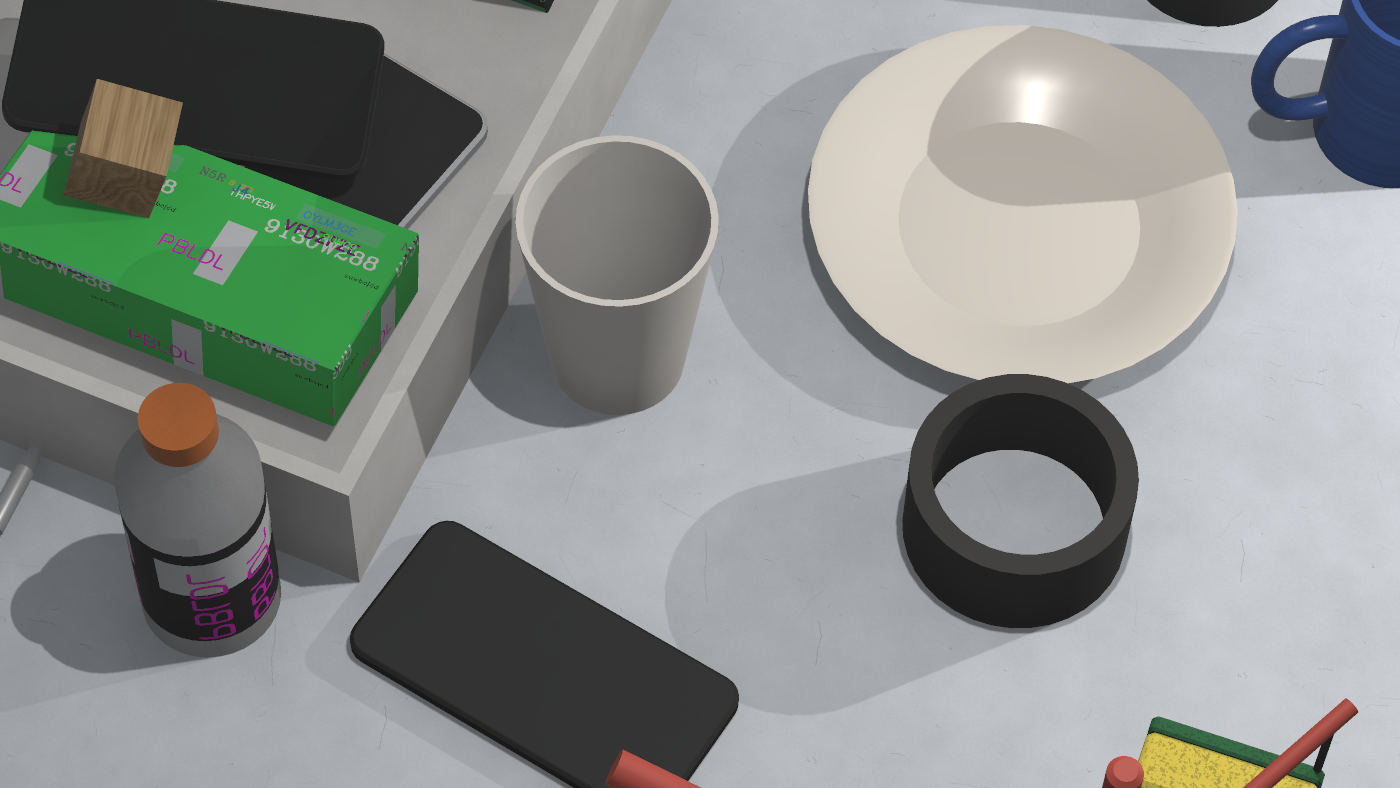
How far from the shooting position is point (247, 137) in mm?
1741

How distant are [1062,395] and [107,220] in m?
0.409

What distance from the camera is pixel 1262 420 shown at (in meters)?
1.727

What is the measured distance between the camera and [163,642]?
65.56 inches

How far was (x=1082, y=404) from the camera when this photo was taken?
1.674 metres

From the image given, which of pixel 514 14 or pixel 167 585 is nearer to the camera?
pixel 167 585

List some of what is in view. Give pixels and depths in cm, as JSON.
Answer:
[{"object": "phone", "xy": [538, 663], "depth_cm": 165.5}]

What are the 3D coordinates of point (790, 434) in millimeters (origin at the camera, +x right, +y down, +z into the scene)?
(39, 17, 1720)

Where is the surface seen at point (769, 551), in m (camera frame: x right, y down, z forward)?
(0.029, 0.066, 1.692)

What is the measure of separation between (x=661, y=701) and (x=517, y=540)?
0.326 ft

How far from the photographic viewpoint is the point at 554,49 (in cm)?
181.5

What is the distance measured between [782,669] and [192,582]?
0.246 m

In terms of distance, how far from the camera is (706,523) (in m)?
1.698

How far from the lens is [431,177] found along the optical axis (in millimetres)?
1770

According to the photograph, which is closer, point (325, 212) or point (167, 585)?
point (167, 585)

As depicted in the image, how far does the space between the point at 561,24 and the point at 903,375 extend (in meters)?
0.235

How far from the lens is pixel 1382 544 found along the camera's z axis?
1698 mm
